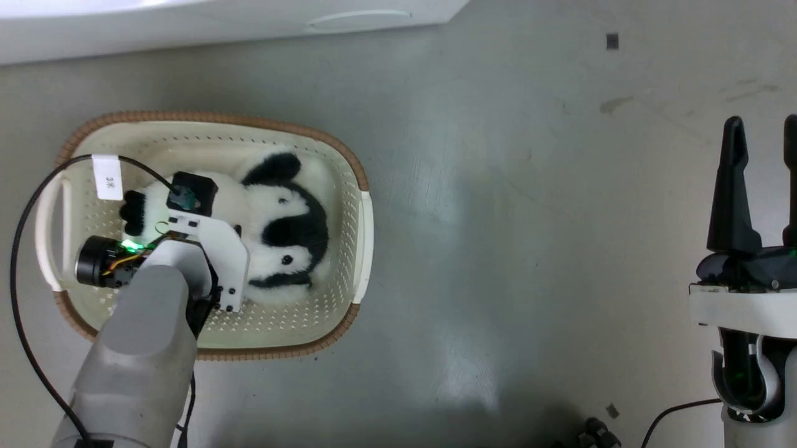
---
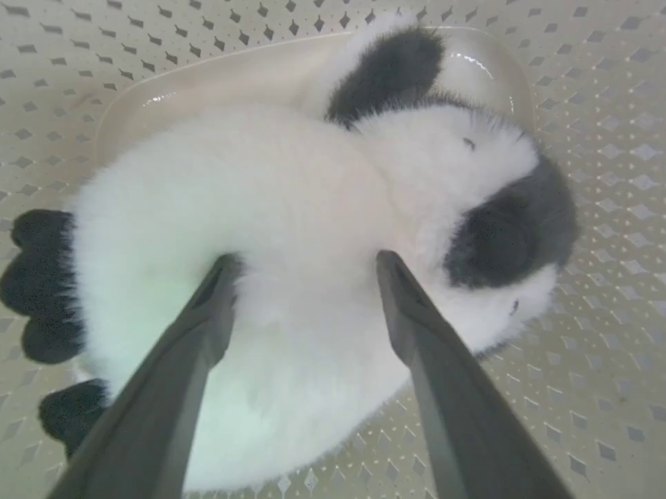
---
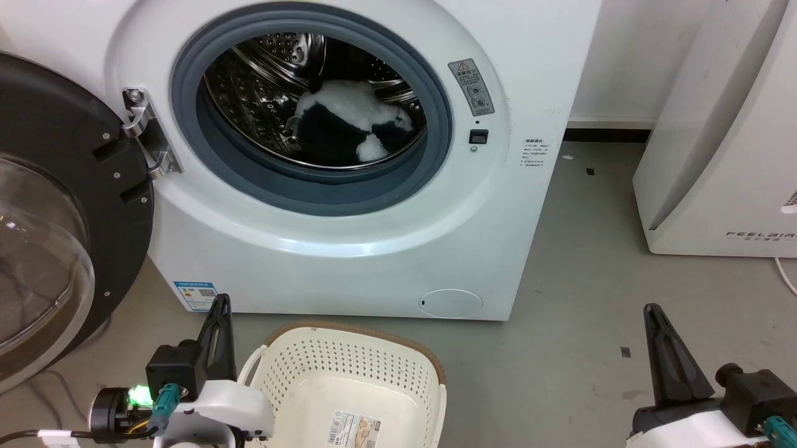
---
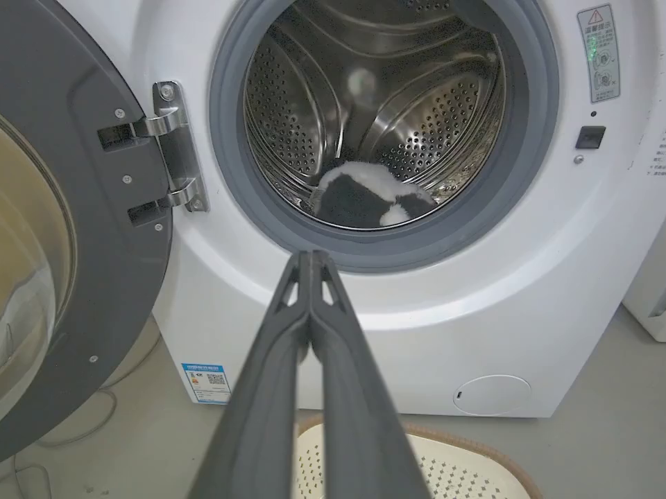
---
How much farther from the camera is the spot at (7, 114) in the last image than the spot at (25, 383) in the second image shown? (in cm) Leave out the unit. 8.8
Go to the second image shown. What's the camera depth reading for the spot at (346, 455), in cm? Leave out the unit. 17.1
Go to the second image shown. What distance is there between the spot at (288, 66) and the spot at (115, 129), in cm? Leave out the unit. 10.5
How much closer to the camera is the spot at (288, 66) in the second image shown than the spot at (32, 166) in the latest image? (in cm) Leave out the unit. 5.3
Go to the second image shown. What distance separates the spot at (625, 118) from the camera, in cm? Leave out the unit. 13.7
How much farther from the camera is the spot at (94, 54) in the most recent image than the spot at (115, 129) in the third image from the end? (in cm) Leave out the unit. 6.5
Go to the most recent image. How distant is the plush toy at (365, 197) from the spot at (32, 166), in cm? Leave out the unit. 42.7
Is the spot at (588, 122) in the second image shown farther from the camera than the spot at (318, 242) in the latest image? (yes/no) no
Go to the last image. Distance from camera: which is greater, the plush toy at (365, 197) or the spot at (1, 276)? plush toy at (365, 197)
